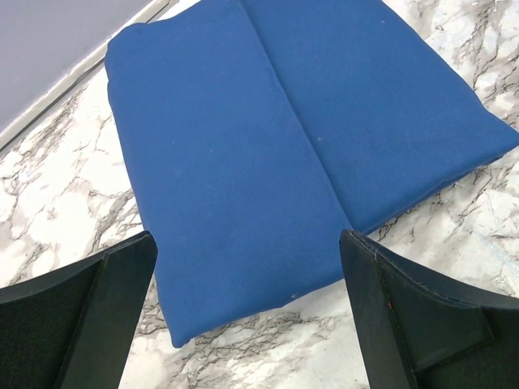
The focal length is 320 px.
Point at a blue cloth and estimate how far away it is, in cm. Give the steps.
Pixel: (280, 121)
Edge pixels: (135, 194), (450, 69)
Span in the image = √((450 − 135)² + (194 − 69)²) = 339 px
Physical span ≈ 27.6 cm
Depth = focal length × physical span / span in the image = 320 × 27.6 / 339 = 26.1 cm
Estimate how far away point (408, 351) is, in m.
0.083
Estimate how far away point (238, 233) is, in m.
0.232
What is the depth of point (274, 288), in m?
0.214
